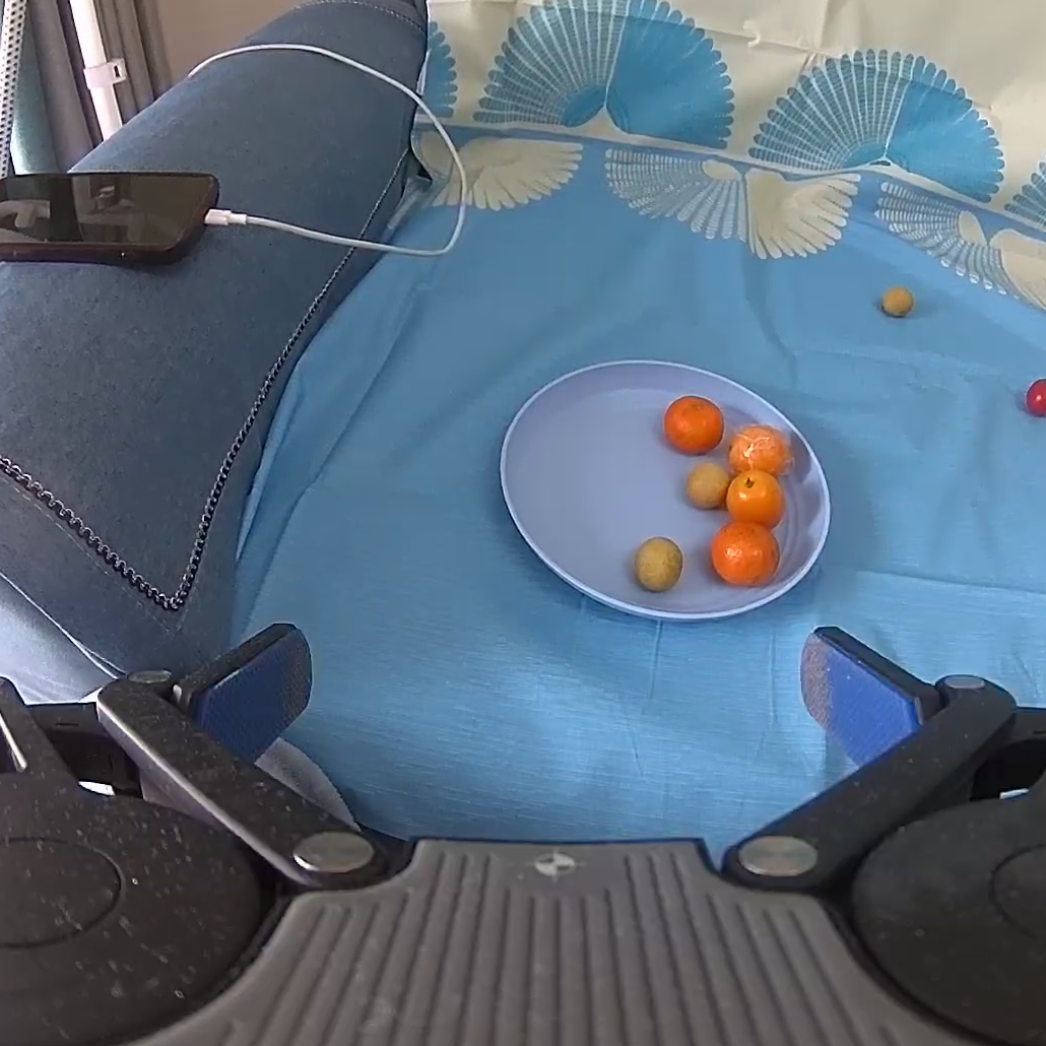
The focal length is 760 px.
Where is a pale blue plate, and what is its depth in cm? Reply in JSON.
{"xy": [590, 465], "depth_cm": 46.6}
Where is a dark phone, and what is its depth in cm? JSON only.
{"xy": [100, 213], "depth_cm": 34.7}
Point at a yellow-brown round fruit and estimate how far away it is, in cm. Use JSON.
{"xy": [658, 562], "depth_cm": 40.3}
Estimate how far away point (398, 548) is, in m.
0.422
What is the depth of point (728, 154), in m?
0.736
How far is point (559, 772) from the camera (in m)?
0.344
